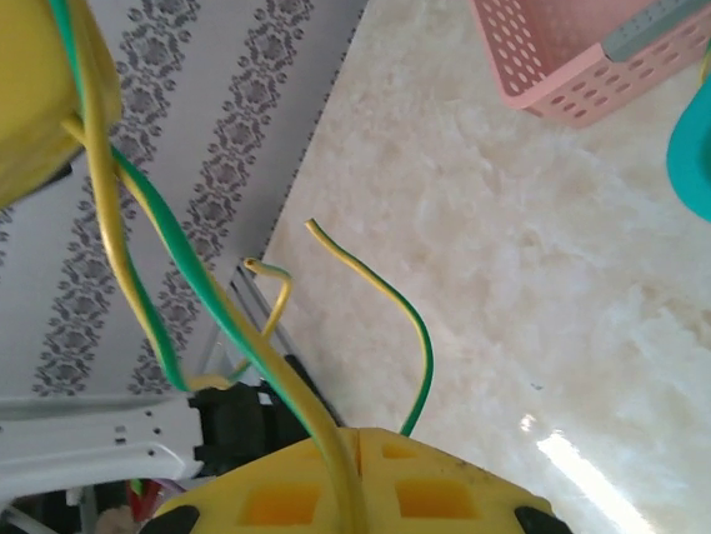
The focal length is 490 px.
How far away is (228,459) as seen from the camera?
0.442 m

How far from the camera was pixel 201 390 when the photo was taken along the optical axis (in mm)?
470

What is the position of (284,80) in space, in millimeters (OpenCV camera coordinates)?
(-96, -252, 664)

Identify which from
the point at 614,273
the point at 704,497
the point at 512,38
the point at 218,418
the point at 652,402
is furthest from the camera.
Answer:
the point at 218,418

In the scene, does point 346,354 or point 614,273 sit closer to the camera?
point 614,273

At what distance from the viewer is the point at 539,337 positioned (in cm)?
36.1

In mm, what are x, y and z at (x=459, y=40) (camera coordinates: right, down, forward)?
(99, -216, 467)

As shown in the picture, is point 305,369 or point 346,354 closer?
point 346,354

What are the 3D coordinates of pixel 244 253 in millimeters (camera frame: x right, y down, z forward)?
(-174, -21, 771)

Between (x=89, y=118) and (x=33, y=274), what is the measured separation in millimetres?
672

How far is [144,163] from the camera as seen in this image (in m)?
0.629

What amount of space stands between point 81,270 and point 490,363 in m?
0.548

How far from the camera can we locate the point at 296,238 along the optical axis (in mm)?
649

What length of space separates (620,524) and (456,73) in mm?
386

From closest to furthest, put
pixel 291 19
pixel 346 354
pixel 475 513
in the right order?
pixel 475 513, pixel 346 354, pixel 291 19

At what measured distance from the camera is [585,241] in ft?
1.127

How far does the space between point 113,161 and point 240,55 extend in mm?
611

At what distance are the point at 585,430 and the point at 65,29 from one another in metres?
0.353

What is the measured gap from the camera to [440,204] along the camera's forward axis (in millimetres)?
456

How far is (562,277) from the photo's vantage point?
0.353 metres

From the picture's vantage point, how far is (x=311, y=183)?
63.8cm

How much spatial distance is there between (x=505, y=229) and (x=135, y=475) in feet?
1.222

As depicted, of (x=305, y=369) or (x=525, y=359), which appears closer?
(x=525, y=359)
